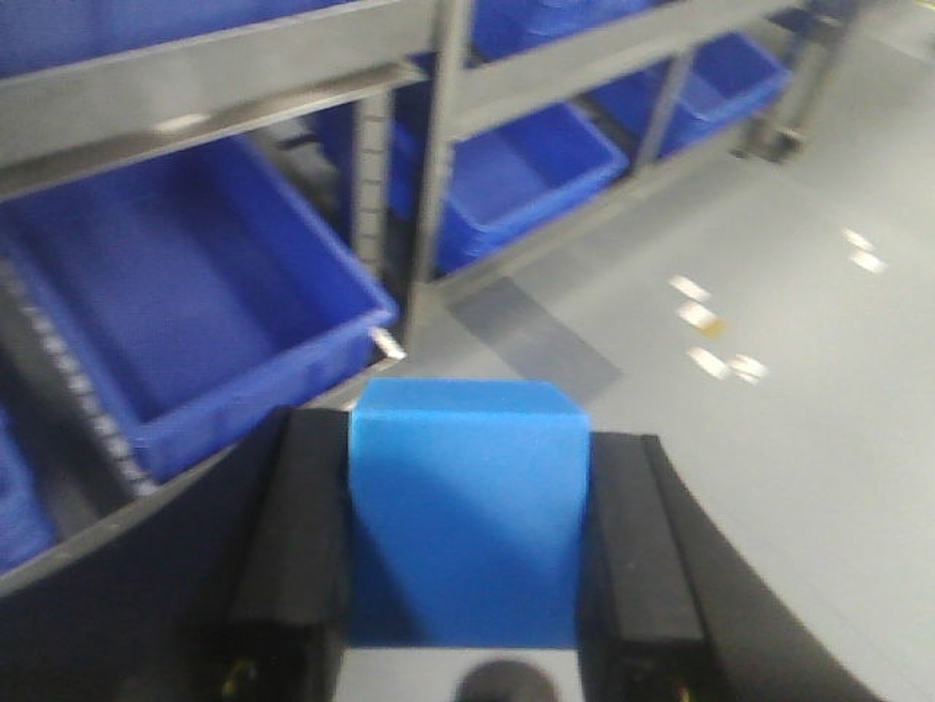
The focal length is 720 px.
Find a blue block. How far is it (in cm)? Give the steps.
Pixel: (469, 468)
Edge pixels: (466, 645), (471, 380)
Apparent span = √((471 - 466)² + (645 - 380)²) = 265 px
Real span ≈ 3.9 cm
Distance = focal length × real span / apparent span = 720 × 3.9 / 265 = 10.6 cm
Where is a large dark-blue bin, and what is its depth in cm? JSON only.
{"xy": [27, 533], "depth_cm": 81.0}
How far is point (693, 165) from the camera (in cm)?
182.1
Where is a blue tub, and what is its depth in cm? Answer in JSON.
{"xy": [735, 79], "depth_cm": 176.7}
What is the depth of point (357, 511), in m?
0.102
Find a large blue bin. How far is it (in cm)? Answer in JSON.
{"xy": [209, 306], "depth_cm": 108.0}
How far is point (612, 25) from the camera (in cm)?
112.1
